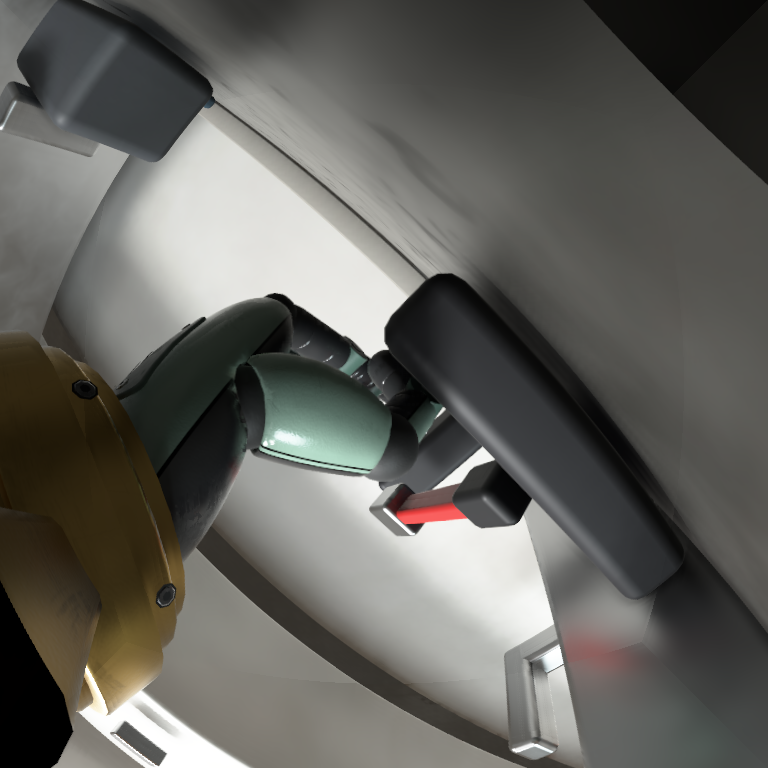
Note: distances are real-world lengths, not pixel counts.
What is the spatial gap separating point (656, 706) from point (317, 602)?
0.873 metres

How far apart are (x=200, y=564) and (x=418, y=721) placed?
0.666 meters

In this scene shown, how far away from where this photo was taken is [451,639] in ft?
2.474

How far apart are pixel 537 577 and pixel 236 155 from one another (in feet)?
3.522

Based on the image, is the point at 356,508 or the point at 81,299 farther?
the point at 81,299

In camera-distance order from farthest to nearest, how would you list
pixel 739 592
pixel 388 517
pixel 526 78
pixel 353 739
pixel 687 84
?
pixel 353 739 → pixel 388 517 → pixel 739 592 → pixel 687 84 → pixel 526 78

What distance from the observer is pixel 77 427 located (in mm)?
34

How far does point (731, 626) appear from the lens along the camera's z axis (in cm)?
6.9

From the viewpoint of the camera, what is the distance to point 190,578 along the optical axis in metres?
0.634

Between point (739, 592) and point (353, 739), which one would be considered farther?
point (353, 739)

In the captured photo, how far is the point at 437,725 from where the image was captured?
105.3 cm

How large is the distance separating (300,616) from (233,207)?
1145mm

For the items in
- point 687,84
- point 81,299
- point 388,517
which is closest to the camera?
point 687,84

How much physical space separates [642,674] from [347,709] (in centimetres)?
82.6

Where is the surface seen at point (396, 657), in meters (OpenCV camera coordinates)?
(0.032, 0.691, 0.794)

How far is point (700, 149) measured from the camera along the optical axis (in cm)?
1.1

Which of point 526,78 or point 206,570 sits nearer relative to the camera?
point 526,78

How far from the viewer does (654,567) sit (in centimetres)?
9.9

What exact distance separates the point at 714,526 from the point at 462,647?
0.925 meters

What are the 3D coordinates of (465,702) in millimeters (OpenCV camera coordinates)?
(229, 896, 795)

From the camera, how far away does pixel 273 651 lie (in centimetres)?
63.4

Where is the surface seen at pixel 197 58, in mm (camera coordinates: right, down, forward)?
(-86, -149, 115)

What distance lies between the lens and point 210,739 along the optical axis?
0.388 metres
